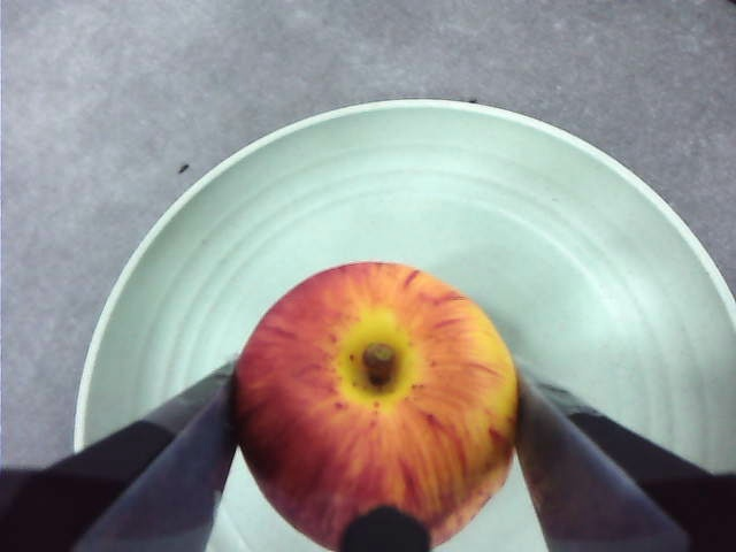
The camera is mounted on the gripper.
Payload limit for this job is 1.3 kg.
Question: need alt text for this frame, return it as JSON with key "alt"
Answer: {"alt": "Red and yellow apple between gripper fingers above a pale green plate on a grey surface"}

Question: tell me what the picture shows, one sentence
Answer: A wrist camera view looking down at a red and yellow apple between two gripper fingers, with a pale green plate on a grey surface below.

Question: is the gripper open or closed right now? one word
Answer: Open

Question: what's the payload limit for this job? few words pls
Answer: 1.3 kg

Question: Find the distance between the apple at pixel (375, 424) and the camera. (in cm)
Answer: 10.4

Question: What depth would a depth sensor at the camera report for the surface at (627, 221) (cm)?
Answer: 16.9

